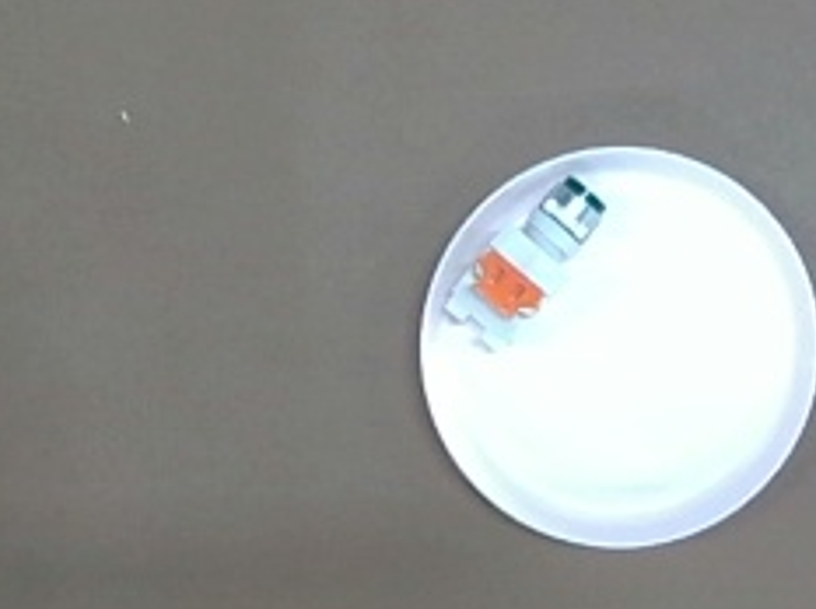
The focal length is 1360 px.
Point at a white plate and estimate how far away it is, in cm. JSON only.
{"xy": [635, 414], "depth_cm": 63.8}
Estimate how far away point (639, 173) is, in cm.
62.1
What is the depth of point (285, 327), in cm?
64.5
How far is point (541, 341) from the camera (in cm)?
63.6
